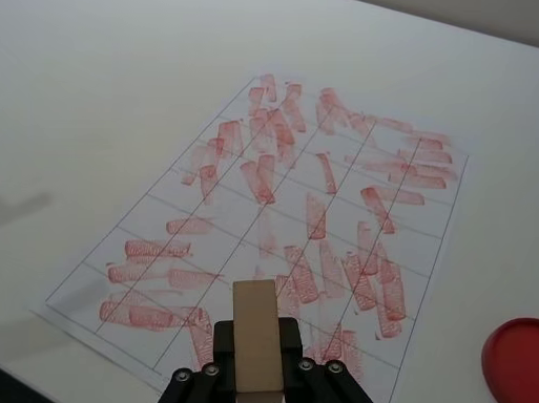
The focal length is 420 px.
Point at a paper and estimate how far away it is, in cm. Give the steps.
Position in the image: (316, 194)
Edges: (136, 202), (423, 299)
Apparent span = sqrt((423 - 136)^2 + (299 - 202)^2) = 303 px
True span: about 20.7 cm
Distance = focal length * true span / apparent span = 420 * 20.7 / 303 = 28.7 cm
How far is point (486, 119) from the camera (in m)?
0.345
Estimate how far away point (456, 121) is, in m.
0.344
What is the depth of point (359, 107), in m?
0.355
